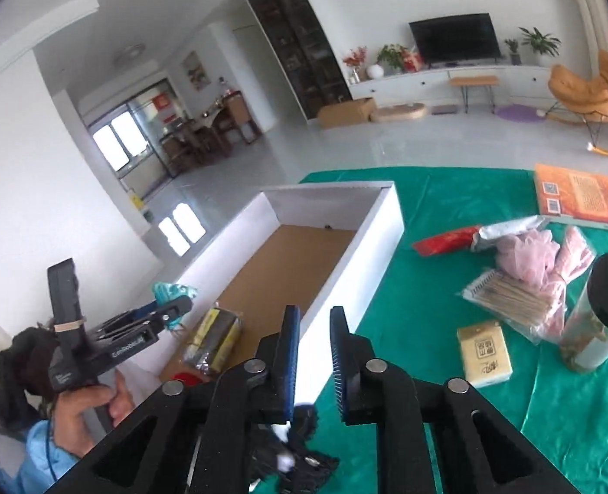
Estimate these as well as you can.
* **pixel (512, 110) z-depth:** 1.633 m
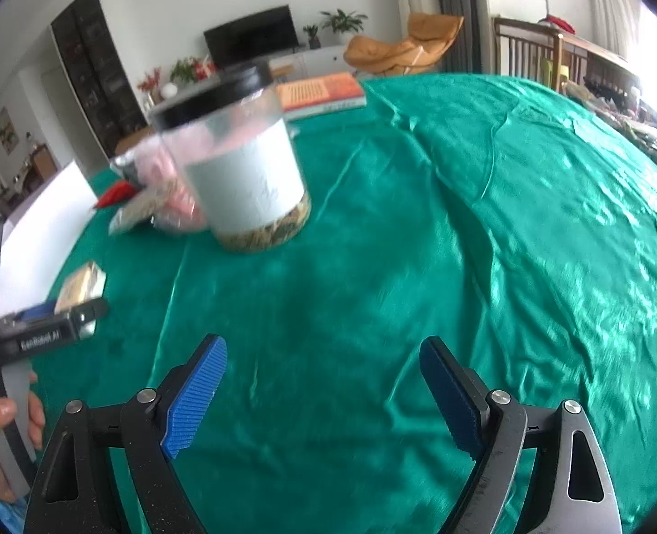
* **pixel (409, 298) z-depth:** 0.150 m
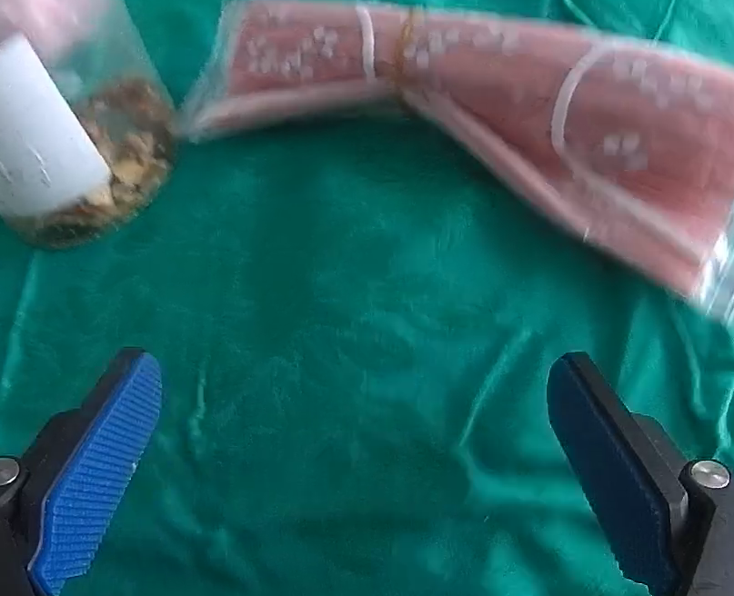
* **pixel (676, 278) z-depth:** 0.126 m
